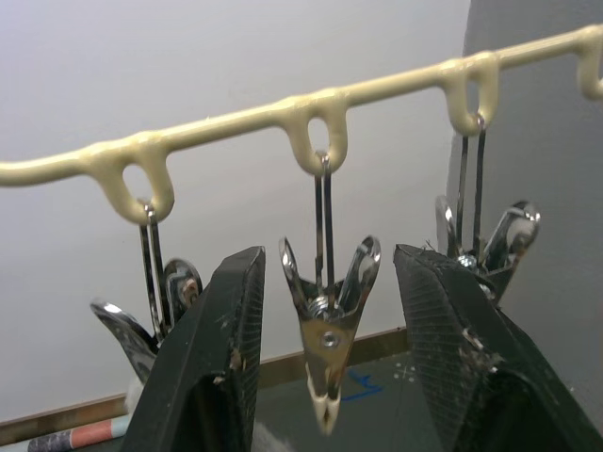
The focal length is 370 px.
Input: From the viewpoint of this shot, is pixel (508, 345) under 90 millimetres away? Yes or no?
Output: Yes.
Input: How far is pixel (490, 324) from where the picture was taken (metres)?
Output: 0.066 metres.
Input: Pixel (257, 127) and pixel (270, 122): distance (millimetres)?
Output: 4 millimetres.
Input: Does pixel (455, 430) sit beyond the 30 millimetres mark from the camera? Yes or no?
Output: Yes.
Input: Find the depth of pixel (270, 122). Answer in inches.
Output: 4.4 inches.
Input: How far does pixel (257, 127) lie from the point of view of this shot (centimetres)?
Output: 11.2 centimetres.
